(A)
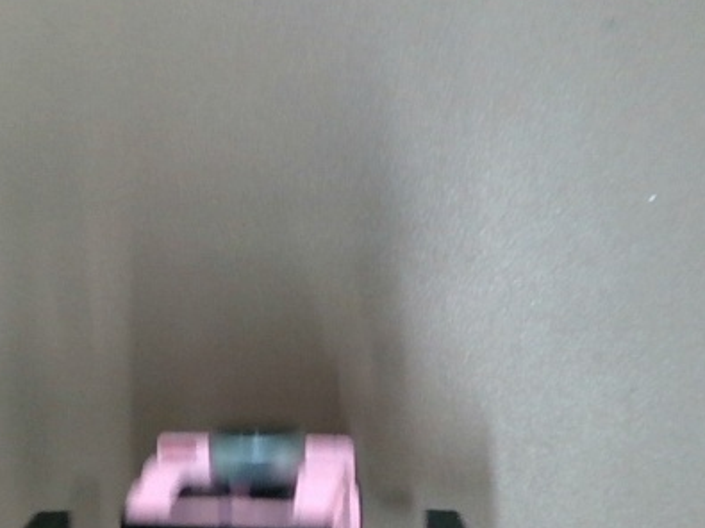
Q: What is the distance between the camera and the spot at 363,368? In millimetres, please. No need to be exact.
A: Approximately 177 millimetres.
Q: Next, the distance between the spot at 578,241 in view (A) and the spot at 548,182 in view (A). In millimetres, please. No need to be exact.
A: About 16 millimetres.
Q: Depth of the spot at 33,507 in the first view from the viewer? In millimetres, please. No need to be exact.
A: I'd say 176 millimetres.
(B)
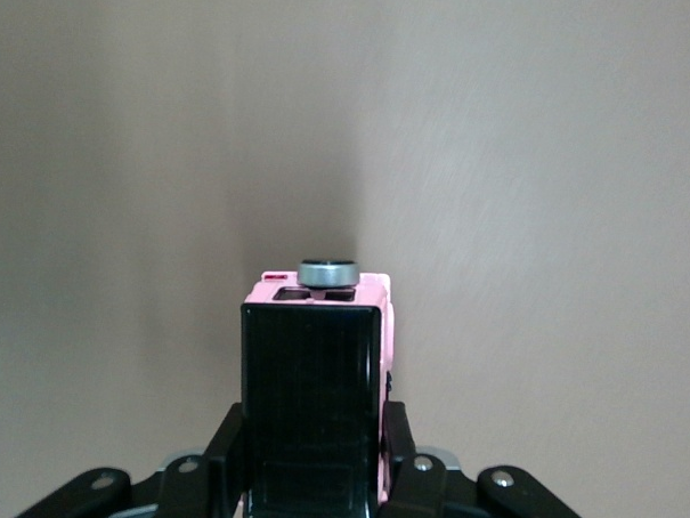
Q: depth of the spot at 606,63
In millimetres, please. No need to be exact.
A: I'd say 199 millimetres.
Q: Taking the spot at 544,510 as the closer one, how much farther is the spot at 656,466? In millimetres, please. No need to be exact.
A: I'd say 125 millimetres.
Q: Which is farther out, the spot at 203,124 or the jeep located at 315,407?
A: The spot at 203,124 is farther.
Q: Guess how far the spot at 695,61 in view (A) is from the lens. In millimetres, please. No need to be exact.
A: It's 177 millimetres away.
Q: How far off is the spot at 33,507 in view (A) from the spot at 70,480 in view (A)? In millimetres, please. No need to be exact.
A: Looks like 13 millimetres.
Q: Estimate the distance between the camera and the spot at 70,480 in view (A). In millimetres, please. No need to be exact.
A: 176 millimetres, roughly.
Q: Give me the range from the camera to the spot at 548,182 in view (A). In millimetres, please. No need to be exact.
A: About 177 millimetres.
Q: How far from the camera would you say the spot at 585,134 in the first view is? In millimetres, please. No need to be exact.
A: That's 177 millimetres.
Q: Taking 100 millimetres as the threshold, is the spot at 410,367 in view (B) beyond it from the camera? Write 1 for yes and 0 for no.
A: 1
